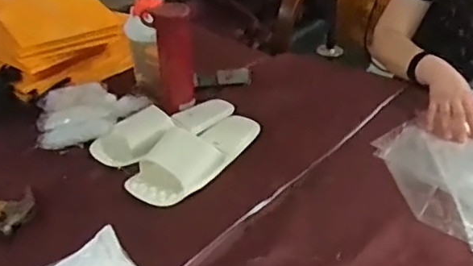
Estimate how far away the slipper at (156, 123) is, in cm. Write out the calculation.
Edge pixels: (95, 160), (219, 99)
True size parallel to the image plane ~ 25.3 cm
Size in the image = sqrt((219 - 95)**2 + (160 - 99)**2) = 138 px
Focal length ~ 560 px
Distance from the camera = focal length * true size / size in the image = 560 * 25.3 / 138 = 102.7 cm
